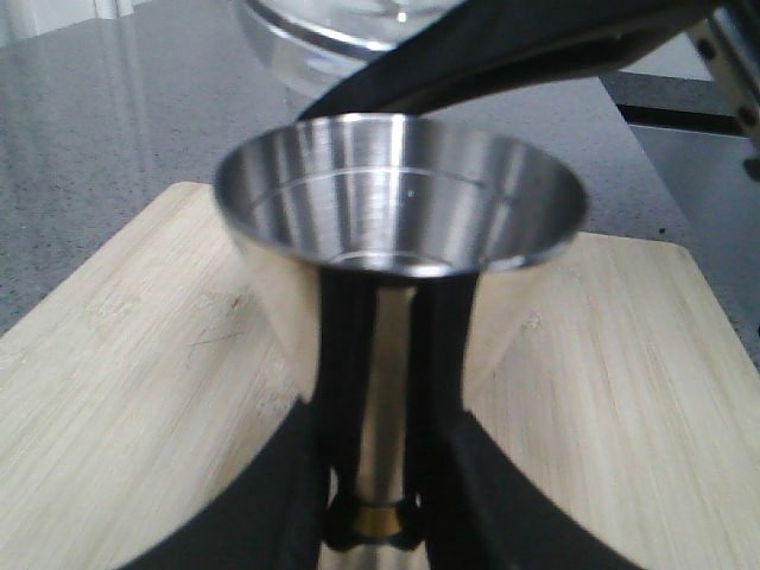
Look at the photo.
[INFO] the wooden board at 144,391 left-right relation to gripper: Left
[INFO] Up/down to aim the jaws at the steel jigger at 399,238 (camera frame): Up
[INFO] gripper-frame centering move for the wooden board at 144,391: 0.077 m to the left and 0.038 m down
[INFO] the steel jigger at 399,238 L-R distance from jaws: 0.004 m to the right
